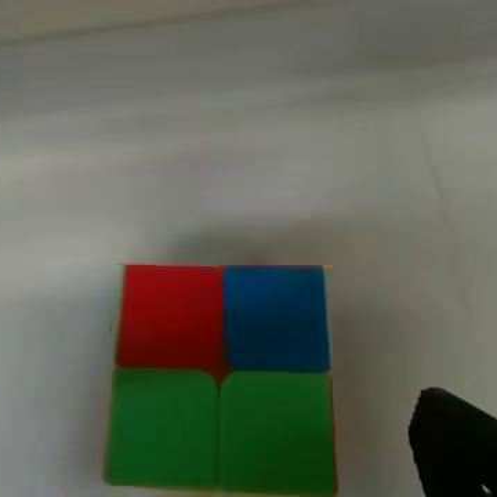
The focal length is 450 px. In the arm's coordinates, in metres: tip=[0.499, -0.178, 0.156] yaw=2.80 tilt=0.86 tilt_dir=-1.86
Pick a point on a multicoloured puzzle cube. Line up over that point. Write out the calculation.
Multicoloured puzzle cube: pixel (222, 427)
Spot straight below the gripper: (200, 392)
Offset right in the image ~ 0.005 m
Offset up in the image ~ -0.008 m
Image right, in the arm's axes = (cos(yaw), sin(yaw)) = (cos(2.80), sin(2.80)) = (-0.942, 0.335)
Image up, in the arm's axes = (-sin(yaw), cos(yaw)) = (-0.335, -0.942)
Move = offset right * image right + offset up * image up = 0.005 * (-0.942, 0.335) + (-0.008) * (-0.335, -0.942) = (-0.002, 0.009) m
New position = tip + move = (0.499, -0.178) + (-0.002, 0.009) = (0.497, -0.169) m
Distance to move = sqrt((-0.002)**2 + 0.009**2) = 0.009 m
Lined up before the move (within 0.02 m)? 0.009 < 0.02, so yes
